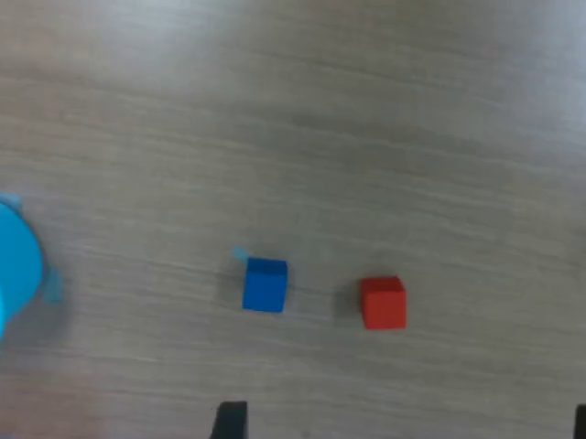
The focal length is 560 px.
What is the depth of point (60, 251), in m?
0.361
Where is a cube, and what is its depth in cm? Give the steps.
Location: (265, 285)
Edge pixels: (262, 311), (268, 260)
Size in the image = sqrt((268 - 262)^2 + (311 - 260)^2) = 51 px
Actual size ≈ 3.4 cm
Depth = focal length * actual size / size in the image = 560 * 3.4 / 51 = 37.3 cm
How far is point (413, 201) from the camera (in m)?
0.357
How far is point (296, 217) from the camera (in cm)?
35.8
